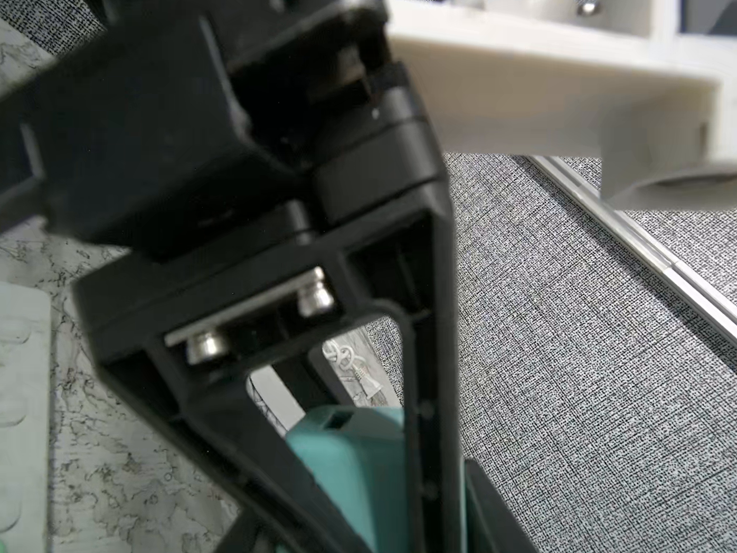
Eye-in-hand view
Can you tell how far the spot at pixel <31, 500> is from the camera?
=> approx. 16 centimeters
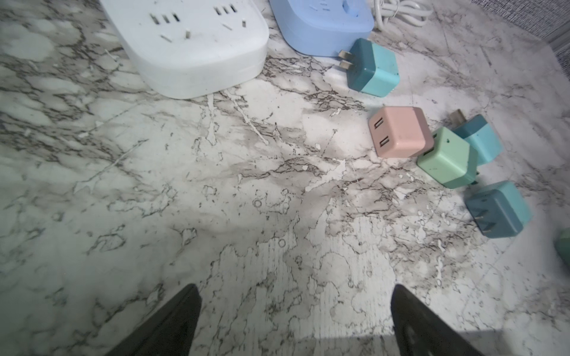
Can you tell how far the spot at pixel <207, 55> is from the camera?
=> approx. 13 centimeters
